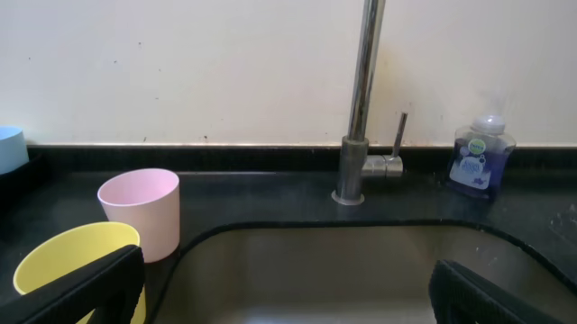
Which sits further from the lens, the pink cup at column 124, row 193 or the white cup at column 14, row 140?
The white cup
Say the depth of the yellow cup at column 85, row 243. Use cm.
~24.6 cm
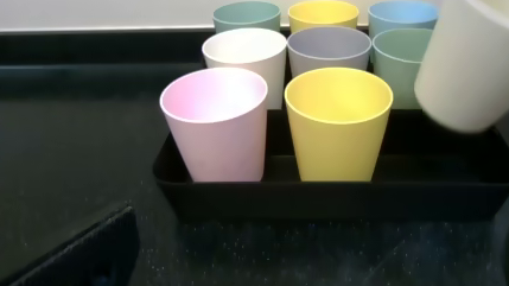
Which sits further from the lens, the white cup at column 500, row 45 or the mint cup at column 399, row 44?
The mint cup
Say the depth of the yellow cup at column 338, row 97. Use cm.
~29.5 cm
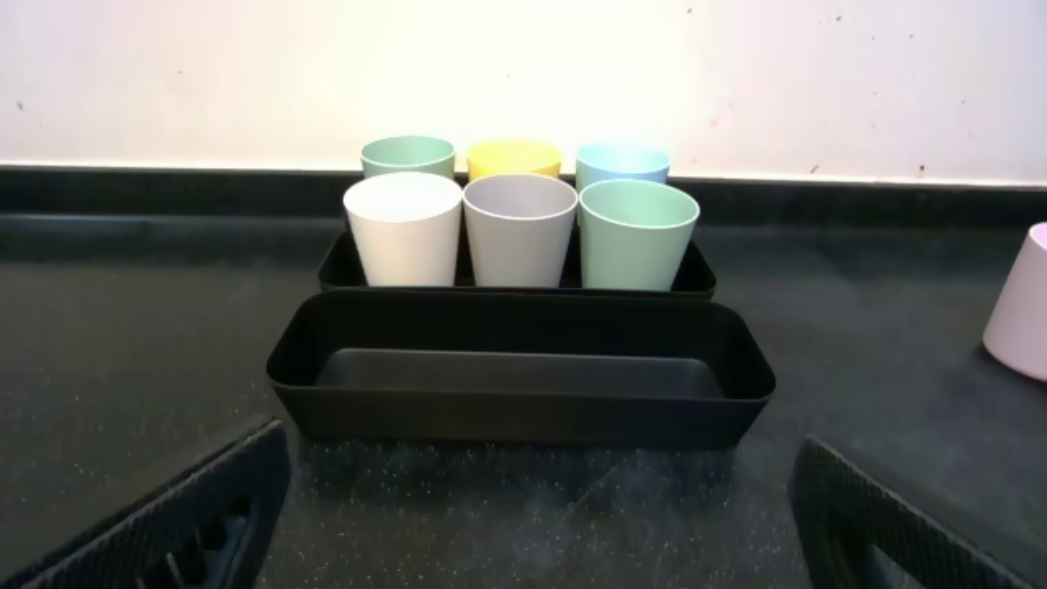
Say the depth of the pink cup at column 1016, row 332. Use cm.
~34.1 cm
